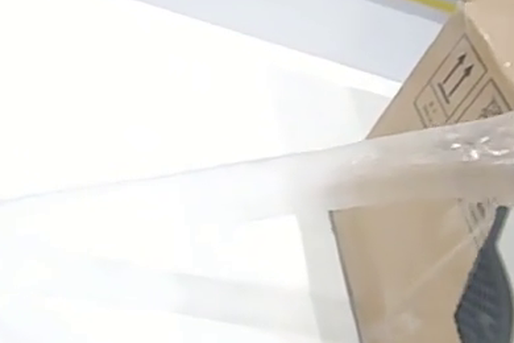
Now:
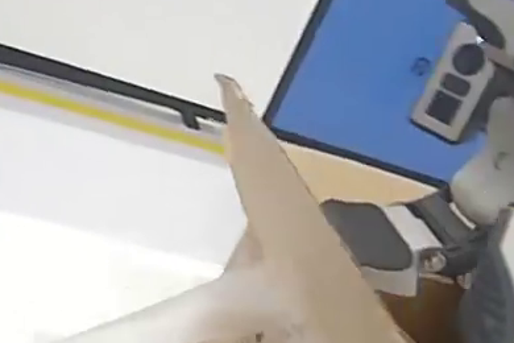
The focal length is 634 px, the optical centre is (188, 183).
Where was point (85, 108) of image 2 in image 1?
out of view
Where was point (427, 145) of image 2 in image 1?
out of view
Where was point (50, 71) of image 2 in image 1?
out of view
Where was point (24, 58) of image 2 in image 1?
out of view
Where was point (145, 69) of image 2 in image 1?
out of view
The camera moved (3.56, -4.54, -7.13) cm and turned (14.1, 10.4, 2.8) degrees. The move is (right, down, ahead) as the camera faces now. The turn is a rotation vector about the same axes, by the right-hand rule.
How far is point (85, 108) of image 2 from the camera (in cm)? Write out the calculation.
Match in image 1: out of view, so can't triangulate
Estimated depth ~ 252.8 cm
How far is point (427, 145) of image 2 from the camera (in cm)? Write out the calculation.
Match in image 1: out of view, so can't triangulate
Estimated depth ~ 310.5 cm
